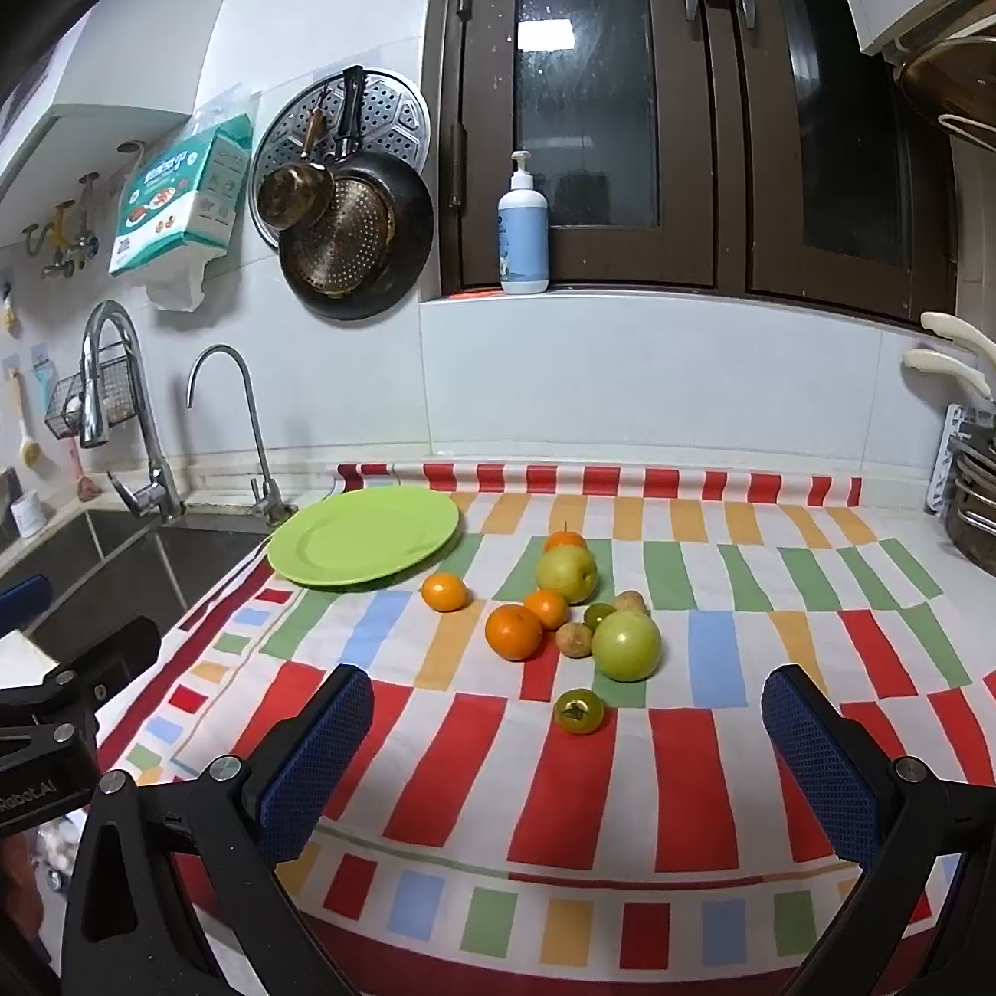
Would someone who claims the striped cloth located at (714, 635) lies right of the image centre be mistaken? No.
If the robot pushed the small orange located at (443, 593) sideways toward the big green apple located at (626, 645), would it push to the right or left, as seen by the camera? Right.
